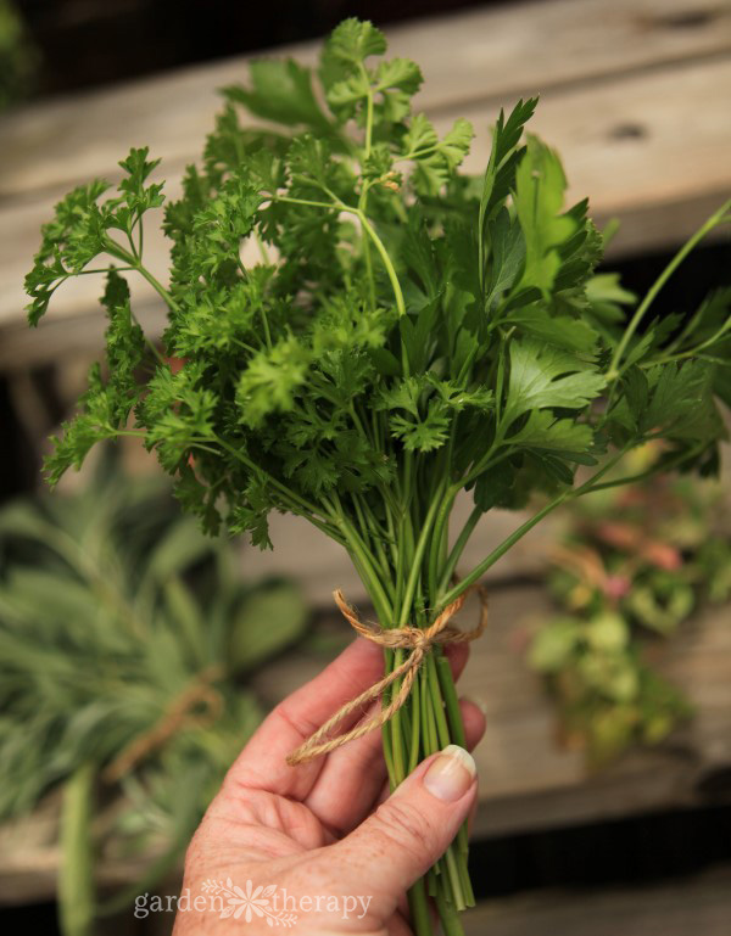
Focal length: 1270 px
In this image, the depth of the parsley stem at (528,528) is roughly 36.3 cm.
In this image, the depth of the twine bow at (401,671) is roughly 37.0 cm.
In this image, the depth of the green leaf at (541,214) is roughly 31.0 cm.
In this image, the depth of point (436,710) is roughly 38.3 cm.
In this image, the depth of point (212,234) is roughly 34.0 cm.
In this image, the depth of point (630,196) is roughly 55.2 cm.
